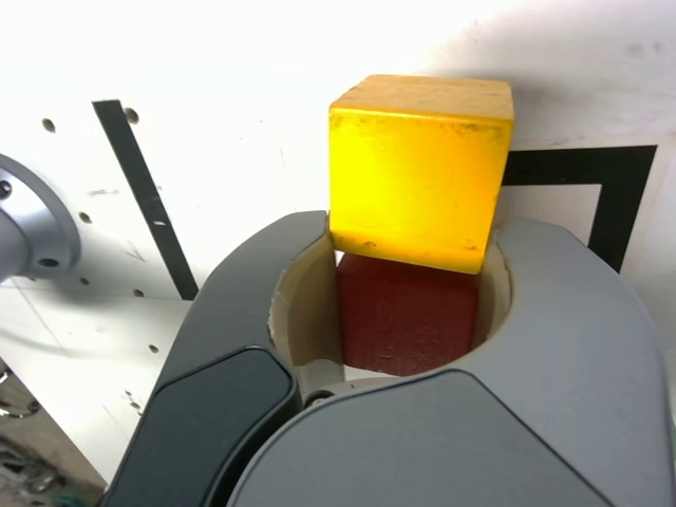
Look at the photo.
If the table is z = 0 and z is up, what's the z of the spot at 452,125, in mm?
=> It's 111 millimeters up.
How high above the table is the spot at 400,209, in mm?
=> It's 113 millimeters up.
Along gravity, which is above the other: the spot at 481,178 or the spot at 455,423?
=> It's the spot at 455,423.
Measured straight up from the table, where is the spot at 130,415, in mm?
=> It's 0 millimeters up.
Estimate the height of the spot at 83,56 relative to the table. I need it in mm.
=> It's 0 millimeters up.
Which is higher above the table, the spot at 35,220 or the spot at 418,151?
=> The spot at 418,151 is higher.
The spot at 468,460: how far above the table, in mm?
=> Its height is 173 millimeters.
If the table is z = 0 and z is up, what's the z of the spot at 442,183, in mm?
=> Its height is 113 millimeters.
